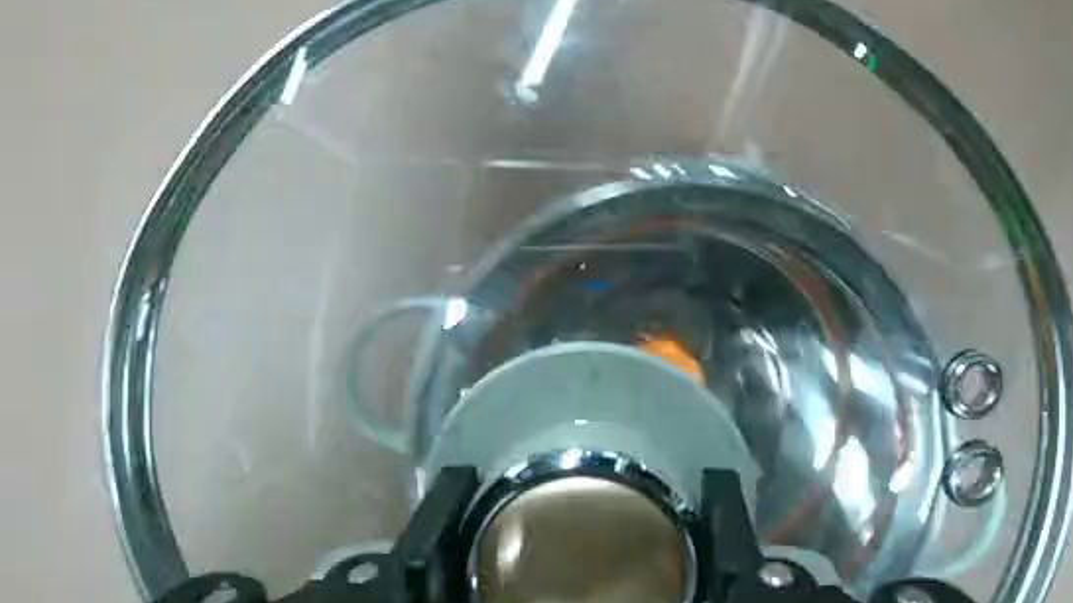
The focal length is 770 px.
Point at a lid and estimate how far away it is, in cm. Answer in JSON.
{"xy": [526, 148], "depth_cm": 40.6}
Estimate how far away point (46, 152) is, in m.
0.432
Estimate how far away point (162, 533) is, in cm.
19.6
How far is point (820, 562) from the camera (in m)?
0.125
